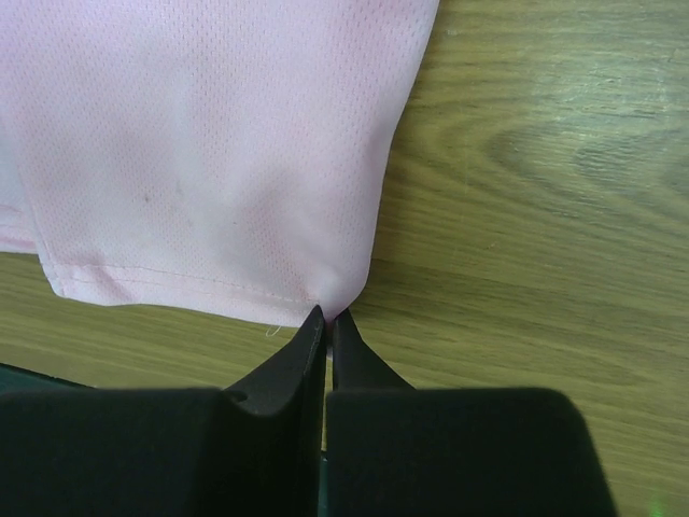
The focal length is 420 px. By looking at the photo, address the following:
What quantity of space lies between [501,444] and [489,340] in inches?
4.77

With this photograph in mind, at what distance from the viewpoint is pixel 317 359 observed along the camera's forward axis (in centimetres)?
10.3

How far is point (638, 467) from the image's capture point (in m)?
0.173

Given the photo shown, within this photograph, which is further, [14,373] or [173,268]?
[14,373]

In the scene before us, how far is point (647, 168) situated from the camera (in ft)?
0.321

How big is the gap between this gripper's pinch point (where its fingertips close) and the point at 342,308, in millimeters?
11

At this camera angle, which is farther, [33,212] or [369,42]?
[33,212]

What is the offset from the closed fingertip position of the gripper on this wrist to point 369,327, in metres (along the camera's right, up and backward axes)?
(0.014, -0.005, -0.007)

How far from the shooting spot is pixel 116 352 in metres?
0.215

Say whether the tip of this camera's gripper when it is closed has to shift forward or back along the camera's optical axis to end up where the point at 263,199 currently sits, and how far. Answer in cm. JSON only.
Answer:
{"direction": "back", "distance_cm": 2.9}

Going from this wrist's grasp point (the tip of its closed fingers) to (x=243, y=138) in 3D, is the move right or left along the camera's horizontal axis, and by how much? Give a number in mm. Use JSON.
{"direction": "left", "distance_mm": 21}

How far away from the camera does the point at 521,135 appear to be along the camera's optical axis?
100 millimetres

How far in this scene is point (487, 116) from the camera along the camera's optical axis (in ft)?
0.325

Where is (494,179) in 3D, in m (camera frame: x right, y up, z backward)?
(0.038, 0.021, -0.108)

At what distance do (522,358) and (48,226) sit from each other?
0.168 metres

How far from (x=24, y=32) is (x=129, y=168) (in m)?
0.040

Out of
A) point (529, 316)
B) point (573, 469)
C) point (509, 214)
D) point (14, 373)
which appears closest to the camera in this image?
point (573, 469)

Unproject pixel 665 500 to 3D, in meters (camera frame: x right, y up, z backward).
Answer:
(0.140, -0.105, -0.183)

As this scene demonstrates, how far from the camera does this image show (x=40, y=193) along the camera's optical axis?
0.440ft

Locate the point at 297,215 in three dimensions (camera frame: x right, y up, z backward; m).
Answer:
(-0.014, 0.013, -0.120)

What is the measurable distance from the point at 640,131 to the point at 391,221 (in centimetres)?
6.3

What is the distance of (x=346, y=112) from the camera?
0.325 feet

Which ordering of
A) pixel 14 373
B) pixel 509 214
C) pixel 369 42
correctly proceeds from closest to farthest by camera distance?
pixel 369 42 < pixel 509 214 < pixel 14 373

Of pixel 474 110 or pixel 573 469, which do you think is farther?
pixel 474 110

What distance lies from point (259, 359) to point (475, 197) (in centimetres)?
12.0

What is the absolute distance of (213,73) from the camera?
0.338ft

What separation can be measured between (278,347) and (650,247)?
5.30 inches
